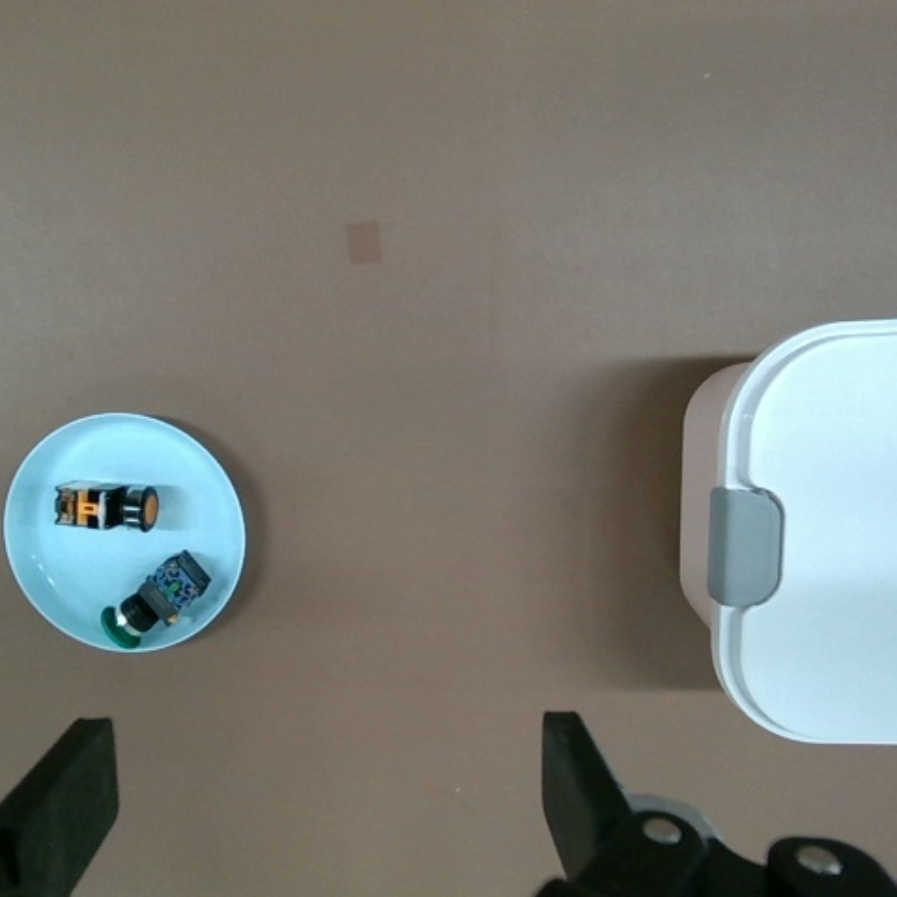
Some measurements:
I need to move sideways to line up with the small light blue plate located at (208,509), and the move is 121 mm to the left.
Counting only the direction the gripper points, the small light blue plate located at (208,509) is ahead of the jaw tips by 391 mm.
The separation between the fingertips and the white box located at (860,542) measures 347 mm.
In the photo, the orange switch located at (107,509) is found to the left of the gripper.
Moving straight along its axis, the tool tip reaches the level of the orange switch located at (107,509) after 357 mm.
